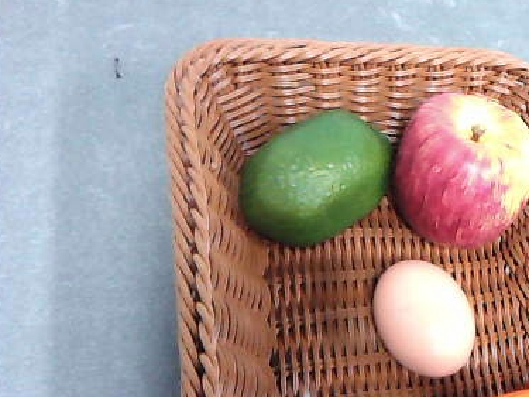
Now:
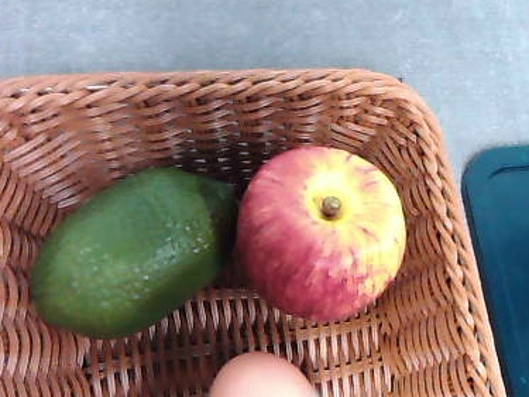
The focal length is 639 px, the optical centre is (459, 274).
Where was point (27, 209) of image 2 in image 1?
[229, 147]
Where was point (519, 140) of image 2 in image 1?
out of view
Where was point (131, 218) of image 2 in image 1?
[324, 133]
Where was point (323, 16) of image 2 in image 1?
[440, 42]
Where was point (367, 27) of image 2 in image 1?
hidden
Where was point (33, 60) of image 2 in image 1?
hidden
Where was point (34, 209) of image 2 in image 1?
[232, 149]
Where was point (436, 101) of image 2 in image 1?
out of view
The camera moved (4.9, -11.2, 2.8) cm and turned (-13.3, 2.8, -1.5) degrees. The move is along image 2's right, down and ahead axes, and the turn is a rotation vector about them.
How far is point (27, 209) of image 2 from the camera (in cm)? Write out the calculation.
In image 1: (229, 147)
Lens distortion: small
Corrected for the turn = (229, 147) rotated by (13.3, -2.8, 1.5) degrees = (179, -29)
Parallax in y = -29 - 209 = -238 px
Pixels from centre = -29 - 274 = -303 px
Depth = (focal length * move down - pixels from centre * move ahead) / parallax = (639 * (-11.2) - (-303) * 2.8) / (-238) = (-7156.8 - (-848.4)) / (-238) = -6308.4 / (-238) = 26.5 cm
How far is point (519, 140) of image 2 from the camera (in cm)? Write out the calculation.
In image 1: out of view, so can't triangulate
Depth by eye: about 38.7 cm
